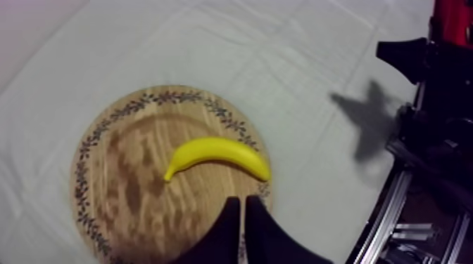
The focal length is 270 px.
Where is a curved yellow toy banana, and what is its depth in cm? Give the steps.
Pixel: (205, 149)
Opposite edges: (172, 159), (263, 159)
Span in the image = 263 - 172 = 91 px
True span ≈ 13.5 cm
Distance from the camera = focal length * true span / span in the image = 270 * 13.5 / 91 = 40.1 cm
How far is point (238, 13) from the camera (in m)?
0.521
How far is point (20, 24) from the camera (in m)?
0.483
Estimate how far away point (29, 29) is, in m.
0.478
